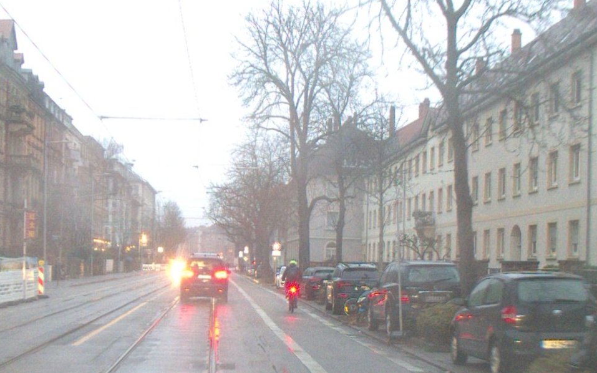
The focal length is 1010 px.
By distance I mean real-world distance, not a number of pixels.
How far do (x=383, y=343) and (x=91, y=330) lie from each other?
6633 millimetres

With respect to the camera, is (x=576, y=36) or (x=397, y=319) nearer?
(x=576, y=36)

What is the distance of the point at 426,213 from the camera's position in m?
72.4

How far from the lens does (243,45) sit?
52.3 metres

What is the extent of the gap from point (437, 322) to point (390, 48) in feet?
17.3

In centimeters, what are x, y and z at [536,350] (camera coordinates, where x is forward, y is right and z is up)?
(1463, 342, -226)

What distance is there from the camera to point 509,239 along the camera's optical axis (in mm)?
52319

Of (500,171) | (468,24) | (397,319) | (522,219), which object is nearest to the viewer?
(468,24)

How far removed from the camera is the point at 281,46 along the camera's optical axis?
5521 centimetres

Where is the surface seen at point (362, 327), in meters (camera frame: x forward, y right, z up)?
(28.61, 1.81, -3.80)

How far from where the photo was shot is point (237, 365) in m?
15.1

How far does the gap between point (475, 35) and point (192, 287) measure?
20874mm

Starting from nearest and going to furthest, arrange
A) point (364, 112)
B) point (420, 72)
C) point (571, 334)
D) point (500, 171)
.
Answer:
point (571, 334) < point (420, 72) < point (364, 112) < point (500, 171)

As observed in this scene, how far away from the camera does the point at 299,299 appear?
3408 centimetres

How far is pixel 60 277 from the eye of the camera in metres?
68.7

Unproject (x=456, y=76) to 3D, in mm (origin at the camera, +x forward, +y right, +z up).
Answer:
(21379, 3253, 2158)

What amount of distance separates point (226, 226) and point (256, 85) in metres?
26.2

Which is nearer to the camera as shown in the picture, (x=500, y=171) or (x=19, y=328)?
(x=19, y=328)

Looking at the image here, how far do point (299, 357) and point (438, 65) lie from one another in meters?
9.03

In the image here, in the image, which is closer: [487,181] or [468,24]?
[468,24]

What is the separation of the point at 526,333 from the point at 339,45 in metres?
37.9

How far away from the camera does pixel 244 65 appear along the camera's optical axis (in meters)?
51.1

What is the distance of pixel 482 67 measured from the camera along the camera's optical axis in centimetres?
1978
